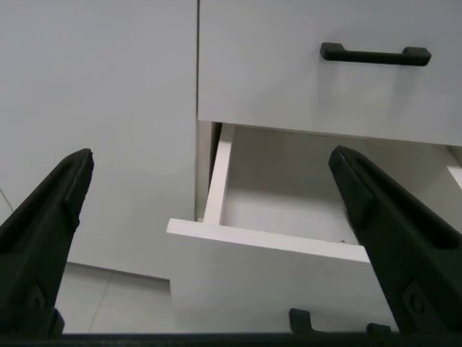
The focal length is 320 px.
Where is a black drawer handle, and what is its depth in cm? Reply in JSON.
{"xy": [416, 56], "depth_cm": 31.3}
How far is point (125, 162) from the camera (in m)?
0.51
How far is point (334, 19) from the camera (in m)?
0.32
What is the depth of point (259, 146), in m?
0.68
